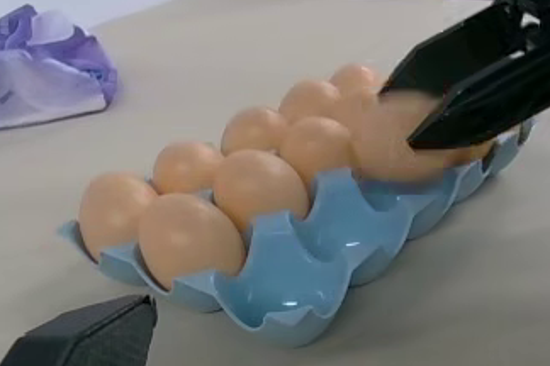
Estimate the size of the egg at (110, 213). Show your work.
Physical size ≈ 4.0 cm
Edge pixels: (91, 255), (130, 174)
Size in pixels = √((130 − 91)² + (255 − 174)²) = 90 px
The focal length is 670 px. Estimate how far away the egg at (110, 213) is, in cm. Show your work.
Depth = focal length × physical size / size in pixels = 670 × 4.0 / 90 = 29.8 cm
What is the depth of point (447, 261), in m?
0.31
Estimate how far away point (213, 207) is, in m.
0.28
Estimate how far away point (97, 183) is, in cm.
30.1
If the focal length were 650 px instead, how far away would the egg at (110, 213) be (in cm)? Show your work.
Depth = focal length × physical size / size in pixels = 650 × 4.0 / 90 = 28.9 cm
